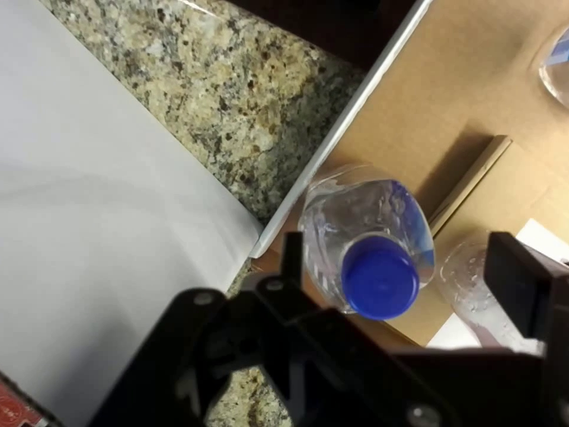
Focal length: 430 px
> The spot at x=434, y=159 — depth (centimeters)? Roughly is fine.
roughly 33 centimeters
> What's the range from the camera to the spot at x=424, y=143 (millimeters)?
roughly 326 millimeters
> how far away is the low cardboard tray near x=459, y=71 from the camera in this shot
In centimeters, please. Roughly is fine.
roughly 31 centimeters
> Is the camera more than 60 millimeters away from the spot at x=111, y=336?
yes
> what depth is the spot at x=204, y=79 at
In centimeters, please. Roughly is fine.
roughly 34 centimeters
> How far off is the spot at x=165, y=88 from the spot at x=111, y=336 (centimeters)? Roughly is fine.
roughly 25 centimeters
